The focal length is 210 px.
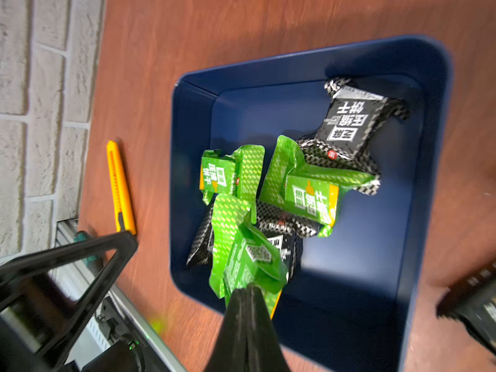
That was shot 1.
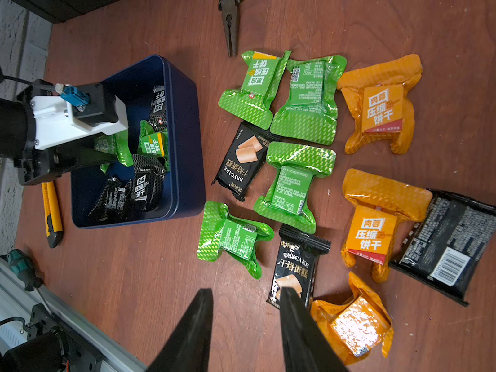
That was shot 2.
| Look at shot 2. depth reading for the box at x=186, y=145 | 250 millimeters. |
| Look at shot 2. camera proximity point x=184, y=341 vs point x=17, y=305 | Point x=184, y=341. |
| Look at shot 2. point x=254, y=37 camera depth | 257 millimeters. |
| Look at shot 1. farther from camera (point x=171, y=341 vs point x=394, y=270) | Point x=171, y=341. |
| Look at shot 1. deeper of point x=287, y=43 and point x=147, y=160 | Point x=147, y=160. |
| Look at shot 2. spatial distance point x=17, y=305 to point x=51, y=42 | 544 millimeters. |
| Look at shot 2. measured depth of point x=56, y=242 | 405 millimeters. |
